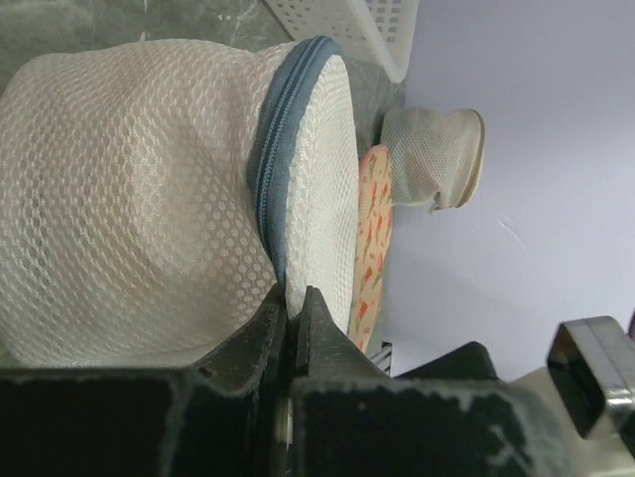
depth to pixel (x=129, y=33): 25.2 cm
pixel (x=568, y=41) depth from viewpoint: 73.9 cm
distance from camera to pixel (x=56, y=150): 14.9 cm
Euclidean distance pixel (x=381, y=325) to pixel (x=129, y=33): 72.2 cm
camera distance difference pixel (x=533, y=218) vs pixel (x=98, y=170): 61.1 cm
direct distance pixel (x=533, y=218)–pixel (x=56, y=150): 76.9 cm
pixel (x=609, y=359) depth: 18.1 cm
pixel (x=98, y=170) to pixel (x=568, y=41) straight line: 84.6 cm
